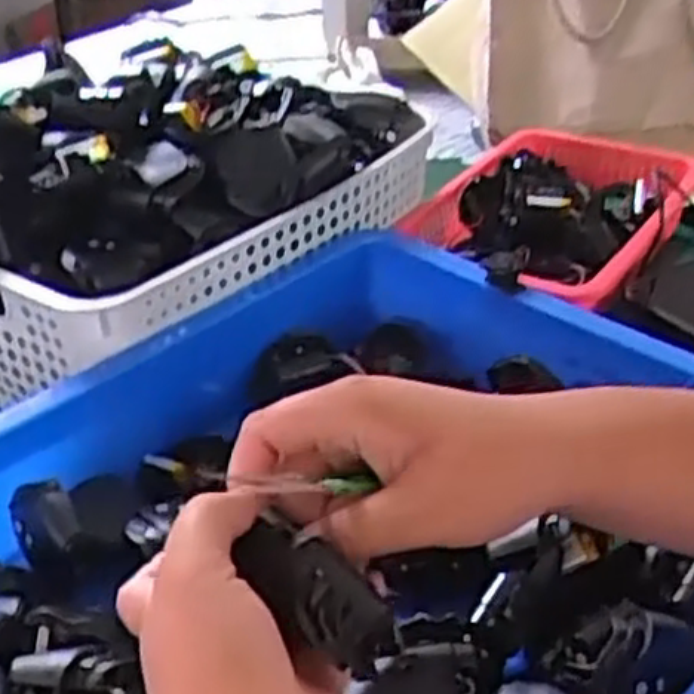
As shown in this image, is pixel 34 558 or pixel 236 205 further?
pixel 236 205

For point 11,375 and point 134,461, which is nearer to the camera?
point 134,461

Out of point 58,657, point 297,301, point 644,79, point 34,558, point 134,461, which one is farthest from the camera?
point 644,79

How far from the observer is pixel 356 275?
0.69 metres

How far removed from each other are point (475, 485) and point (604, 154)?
603 millimetres

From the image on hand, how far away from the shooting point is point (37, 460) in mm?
576

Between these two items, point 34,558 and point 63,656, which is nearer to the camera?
point 63,656

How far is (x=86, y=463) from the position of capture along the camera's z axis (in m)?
0.60

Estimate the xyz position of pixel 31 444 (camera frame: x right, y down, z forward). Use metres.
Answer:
(-0.165, 0.051, 0.571)

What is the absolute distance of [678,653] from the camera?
17.53 inches

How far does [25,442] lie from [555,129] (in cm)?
57.1

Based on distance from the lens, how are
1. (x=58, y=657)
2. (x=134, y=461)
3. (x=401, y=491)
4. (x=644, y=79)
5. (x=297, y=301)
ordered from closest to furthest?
(x=401, y=491), (x=58, y=657), (x=134, y=461), (x=297, y=301), (x=644, y=79)

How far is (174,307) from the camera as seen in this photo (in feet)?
2.08

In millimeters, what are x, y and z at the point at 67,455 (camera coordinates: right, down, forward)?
(-151, 59, 588)

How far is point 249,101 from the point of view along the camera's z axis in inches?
29.05

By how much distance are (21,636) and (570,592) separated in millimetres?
253

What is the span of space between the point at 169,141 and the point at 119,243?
0.08 m

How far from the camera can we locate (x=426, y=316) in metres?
0.71

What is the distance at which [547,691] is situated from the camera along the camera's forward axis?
18.09 inches

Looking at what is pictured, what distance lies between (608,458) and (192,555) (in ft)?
0.52

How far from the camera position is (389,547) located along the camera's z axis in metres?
0.37

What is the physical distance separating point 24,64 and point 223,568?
115.0 cm

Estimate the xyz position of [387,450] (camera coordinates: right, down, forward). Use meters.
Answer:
(0.014, 0.037, 0.380)
